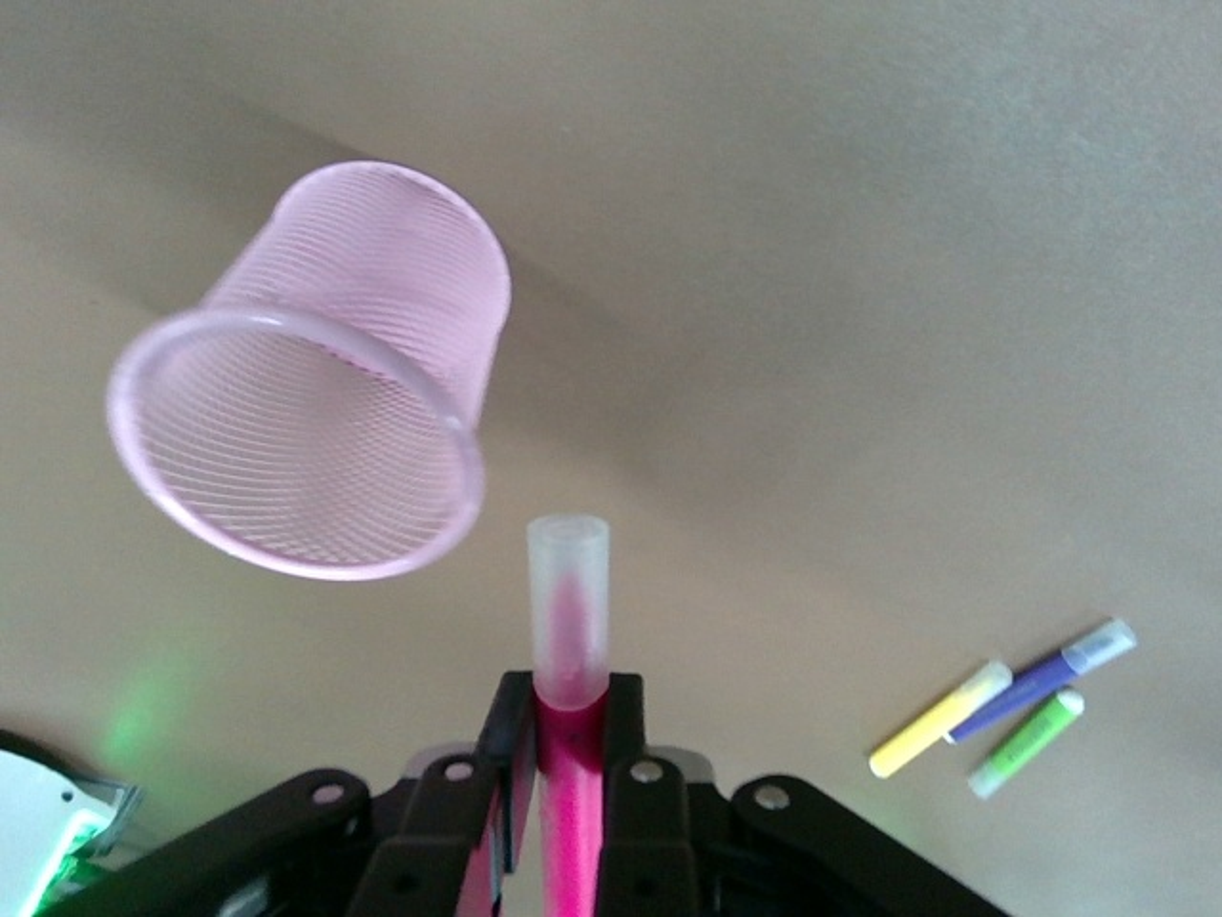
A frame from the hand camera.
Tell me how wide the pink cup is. ~0.088 metres
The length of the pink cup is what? ~0.128 metres
